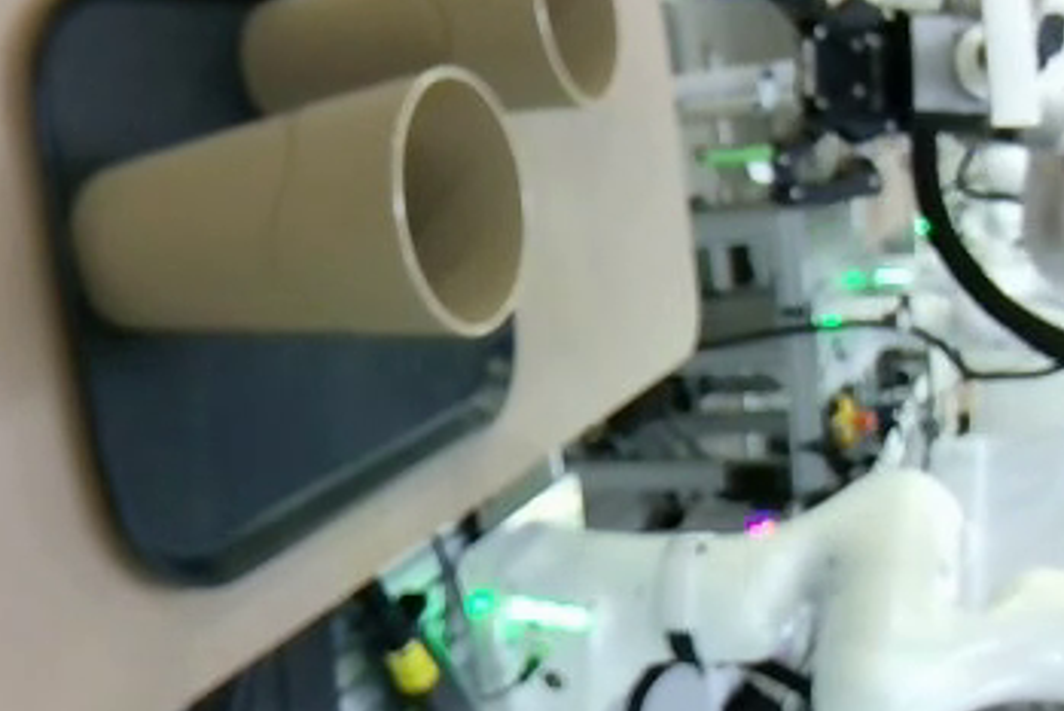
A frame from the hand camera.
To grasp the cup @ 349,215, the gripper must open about 7.2 centimeters.
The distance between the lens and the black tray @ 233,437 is 48.4 centimeters.
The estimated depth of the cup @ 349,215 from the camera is 32.4 centimeters.
